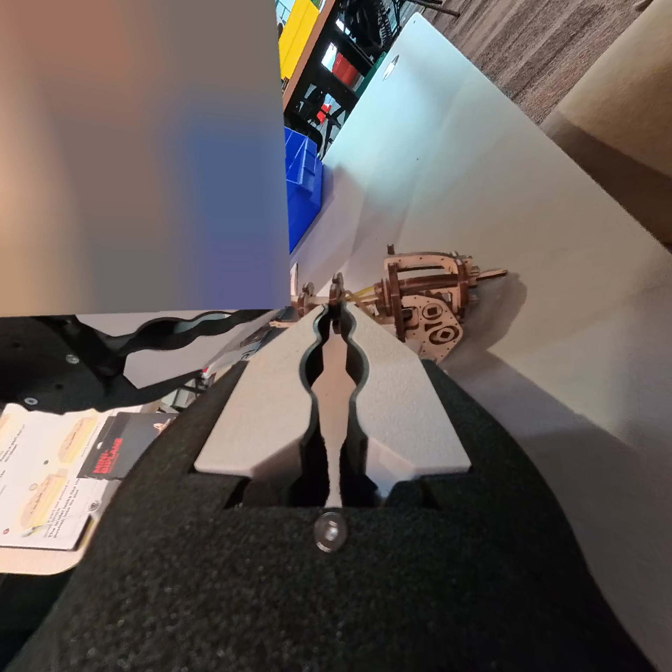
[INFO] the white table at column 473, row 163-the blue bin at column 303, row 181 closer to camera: white table
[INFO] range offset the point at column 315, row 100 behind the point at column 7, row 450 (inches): 51.5
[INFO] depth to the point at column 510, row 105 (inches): 7.1
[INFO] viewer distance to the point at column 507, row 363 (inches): 4.9
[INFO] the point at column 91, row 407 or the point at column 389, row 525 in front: point at column 389, row 525
